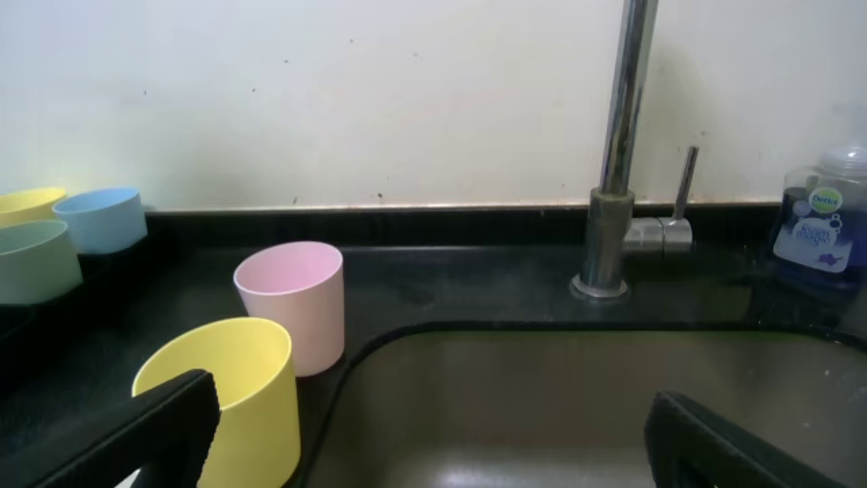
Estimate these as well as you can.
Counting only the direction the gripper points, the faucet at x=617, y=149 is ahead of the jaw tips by 30.3 centimeters.
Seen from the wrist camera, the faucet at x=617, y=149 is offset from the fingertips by 15.1 centimeters to the right.
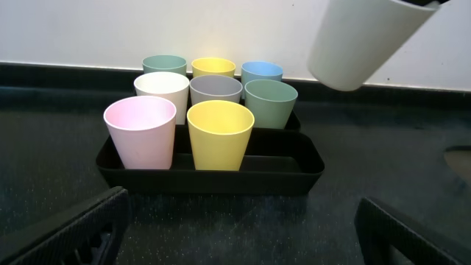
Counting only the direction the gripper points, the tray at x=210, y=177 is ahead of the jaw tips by 14.1 centimeters.
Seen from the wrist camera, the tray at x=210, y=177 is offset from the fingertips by 3.2 centimeters to the left.
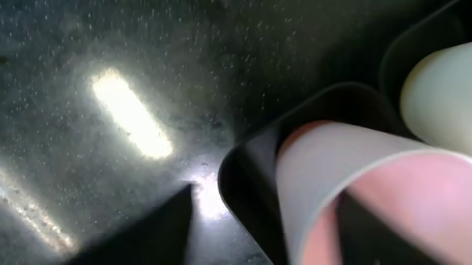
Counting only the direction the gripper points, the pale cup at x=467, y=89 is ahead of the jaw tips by 3.5 centimeters.
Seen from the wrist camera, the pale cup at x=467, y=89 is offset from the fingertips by 8.5 centimeters to the right.
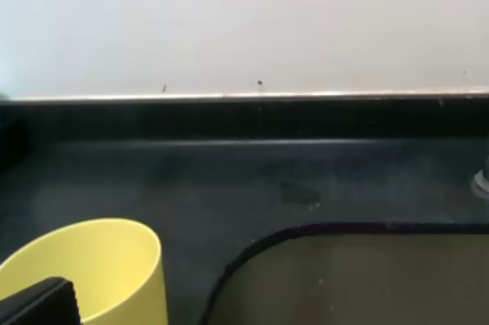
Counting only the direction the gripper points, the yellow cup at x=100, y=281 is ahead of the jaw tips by 13.4 centimeters.
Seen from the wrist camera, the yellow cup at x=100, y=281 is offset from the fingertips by 12.4 centimeters to the left.
